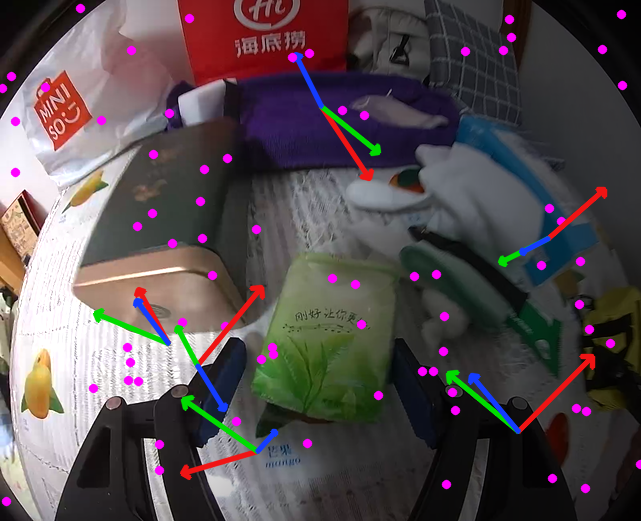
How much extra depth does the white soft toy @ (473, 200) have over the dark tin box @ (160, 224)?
Around 0.032m

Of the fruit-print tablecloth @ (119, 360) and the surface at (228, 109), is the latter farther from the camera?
Yep

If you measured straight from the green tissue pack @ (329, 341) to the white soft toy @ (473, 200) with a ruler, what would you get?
Around 0.110m

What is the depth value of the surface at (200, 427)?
Around 0.060m

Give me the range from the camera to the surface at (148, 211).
Around 0.085m

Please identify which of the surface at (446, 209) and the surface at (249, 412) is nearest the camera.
The surface at (249, 412)

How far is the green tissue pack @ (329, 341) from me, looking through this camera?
Around 0.097m

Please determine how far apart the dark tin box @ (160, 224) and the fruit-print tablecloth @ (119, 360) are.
Around 0.100m

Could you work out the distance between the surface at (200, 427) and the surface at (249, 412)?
Around 0.048m

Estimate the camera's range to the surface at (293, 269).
Around 0.115m

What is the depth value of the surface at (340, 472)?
Around 0.090m

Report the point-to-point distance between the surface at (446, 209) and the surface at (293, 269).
Around 0.102m

